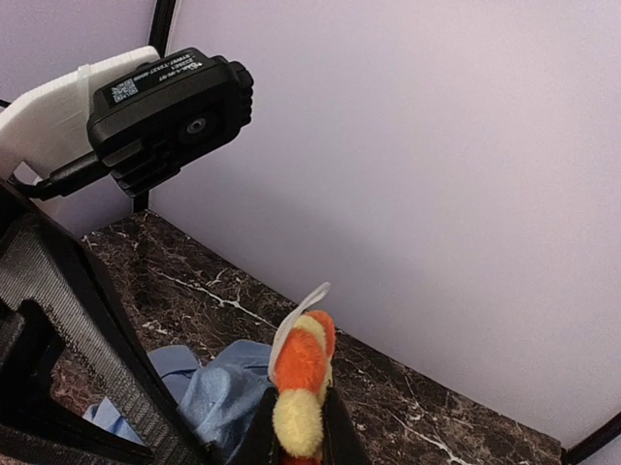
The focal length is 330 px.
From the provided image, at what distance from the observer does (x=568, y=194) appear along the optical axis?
14.37 inches

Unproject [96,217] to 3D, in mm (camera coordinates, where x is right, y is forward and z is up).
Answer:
(-470, 664, 36)

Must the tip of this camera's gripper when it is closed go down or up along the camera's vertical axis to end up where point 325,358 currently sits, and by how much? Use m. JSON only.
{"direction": "up", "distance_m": 0.019}

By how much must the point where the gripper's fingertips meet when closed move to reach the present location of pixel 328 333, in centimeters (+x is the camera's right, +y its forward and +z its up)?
(0.8, 0.8, 2.0)

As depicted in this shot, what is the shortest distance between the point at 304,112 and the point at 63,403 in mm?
569

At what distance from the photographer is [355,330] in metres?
0.609

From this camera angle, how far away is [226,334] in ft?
1.741

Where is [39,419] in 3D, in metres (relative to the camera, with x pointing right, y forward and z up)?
(-0.072, 0.061, -0.052)

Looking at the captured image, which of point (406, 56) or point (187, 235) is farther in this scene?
point (187, 235)

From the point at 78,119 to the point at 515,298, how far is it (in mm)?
568

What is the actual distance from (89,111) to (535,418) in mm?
780

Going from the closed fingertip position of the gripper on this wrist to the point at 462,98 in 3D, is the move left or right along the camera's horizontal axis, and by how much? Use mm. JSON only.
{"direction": "right", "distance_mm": 223}

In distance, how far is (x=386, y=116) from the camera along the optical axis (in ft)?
1.507

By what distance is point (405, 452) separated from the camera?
0.210 ft

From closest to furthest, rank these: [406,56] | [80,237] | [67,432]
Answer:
1. [67,432]
2. [406,56]
3. [80,237]

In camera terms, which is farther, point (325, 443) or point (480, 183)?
point (480, 183)

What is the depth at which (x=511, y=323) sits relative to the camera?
1.516ft

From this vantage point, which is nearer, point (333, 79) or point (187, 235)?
point (333, 79)

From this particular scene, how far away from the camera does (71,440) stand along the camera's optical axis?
0.062 m

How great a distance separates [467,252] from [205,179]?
51.3 cm

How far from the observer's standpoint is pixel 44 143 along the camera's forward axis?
7.8 centimetres

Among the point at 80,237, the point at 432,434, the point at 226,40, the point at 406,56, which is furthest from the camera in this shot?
the point at 80,237

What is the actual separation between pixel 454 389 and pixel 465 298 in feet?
0.674

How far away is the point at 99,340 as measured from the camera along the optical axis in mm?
63

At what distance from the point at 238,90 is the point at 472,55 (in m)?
0.424

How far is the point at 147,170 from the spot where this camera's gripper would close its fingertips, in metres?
0.087

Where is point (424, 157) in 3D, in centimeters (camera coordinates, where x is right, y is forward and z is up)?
(17.9, 45.4, 11.1)
